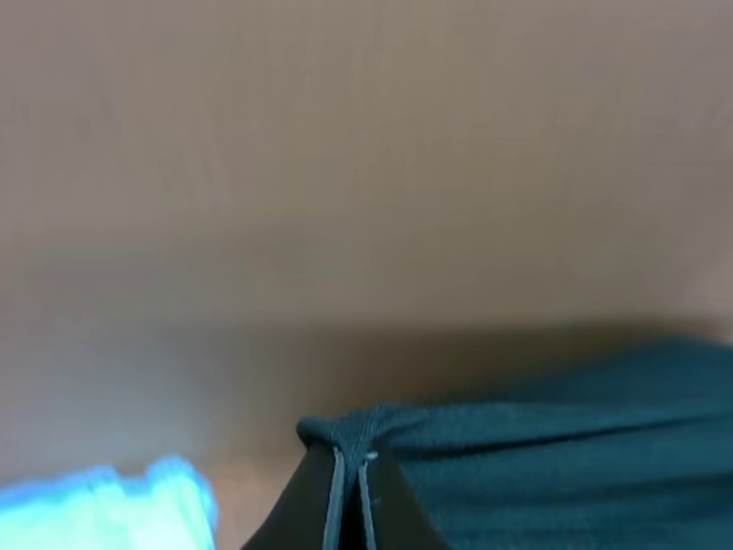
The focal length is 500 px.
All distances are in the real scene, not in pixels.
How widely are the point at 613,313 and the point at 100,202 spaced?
0.474 m

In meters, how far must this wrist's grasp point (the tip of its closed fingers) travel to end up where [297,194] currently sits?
0.217

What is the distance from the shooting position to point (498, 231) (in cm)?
36.5

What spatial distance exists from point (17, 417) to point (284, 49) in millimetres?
403

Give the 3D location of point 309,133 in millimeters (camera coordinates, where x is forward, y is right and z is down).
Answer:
(262, -31, -75)

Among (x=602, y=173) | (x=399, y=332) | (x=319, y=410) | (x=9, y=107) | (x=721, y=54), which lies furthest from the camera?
(x=319, y=410)

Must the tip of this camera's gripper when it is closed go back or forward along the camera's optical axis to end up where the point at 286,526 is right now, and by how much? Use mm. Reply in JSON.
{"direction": "back", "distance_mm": 36}

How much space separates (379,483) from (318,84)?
211 mm

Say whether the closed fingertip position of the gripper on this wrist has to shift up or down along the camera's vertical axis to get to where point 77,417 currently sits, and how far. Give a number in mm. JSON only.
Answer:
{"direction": "down", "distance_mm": 97}

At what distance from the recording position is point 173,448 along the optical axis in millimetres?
534

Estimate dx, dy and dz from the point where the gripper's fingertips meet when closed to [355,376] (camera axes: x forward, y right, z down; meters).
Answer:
(0.397, -0.008, 0.067)

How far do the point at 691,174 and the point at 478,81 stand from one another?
209mm

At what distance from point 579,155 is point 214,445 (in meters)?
0.468

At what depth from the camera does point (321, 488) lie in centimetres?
6.9

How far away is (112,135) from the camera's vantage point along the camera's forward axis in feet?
0.772

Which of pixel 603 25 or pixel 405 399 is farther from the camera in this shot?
pixel 405 399

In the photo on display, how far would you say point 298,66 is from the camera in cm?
23.1

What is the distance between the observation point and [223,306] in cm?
36.0

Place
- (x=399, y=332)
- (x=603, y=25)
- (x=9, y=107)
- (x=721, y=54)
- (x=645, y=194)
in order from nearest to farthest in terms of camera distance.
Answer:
(x=9, y=107), (x=603, y=25), (x=721, y=54), (x=645, y=194), (x=399, y=332)

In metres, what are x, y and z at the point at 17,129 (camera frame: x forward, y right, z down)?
(0.222, -0.162, -0.068)

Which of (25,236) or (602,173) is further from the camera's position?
(602,173)

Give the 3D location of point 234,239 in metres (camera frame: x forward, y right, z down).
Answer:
(0.309, -0.083, -0.023)

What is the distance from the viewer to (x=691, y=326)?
581 millimetres

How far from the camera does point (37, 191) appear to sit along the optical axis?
0.250 m

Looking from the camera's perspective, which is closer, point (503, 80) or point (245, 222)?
point (503, 80)

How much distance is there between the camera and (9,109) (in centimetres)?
21.4

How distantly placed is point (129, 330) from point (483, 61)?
0.971 ft
